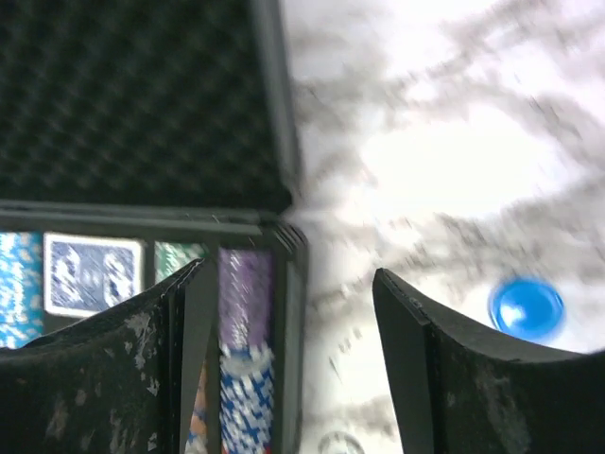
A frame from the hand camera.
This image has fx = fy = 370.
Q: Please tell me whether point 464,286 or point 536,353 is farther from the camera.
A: I think point 464,286.
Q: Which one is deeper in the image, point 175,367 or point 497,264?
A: Looks like point 497,264.
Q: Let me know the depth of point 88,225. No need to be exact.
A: It's about 30 centimeters away.
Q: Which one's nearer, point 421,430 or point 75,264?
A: Point 421,430, it seems.
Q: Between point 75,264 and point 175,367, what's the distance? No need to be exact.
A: ~24 centimeters
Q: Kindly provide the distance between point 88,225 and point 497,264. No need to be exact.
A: Just about 32 centimeters.
